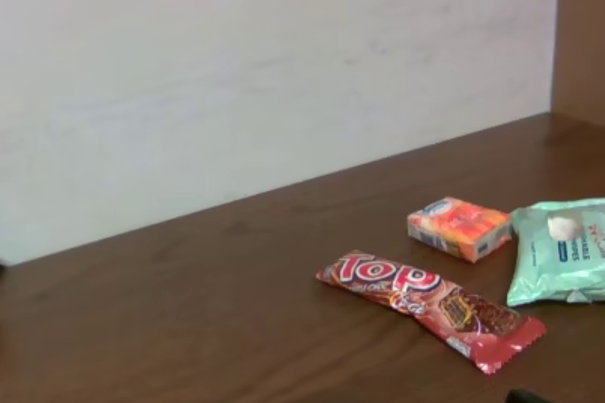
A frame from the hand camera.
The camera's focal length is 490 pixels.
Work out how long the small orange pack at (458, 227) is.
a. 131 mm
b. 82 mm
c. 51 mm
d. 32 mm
b
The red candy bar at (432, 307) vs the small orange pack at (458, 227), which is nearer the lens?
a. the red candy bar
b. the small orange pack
a
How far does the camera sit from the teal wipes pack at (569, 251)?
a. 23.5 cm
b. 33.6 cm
b
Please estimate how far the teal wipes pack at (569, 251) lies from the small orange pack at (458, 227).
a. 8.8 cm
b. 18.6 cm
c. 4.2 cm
a
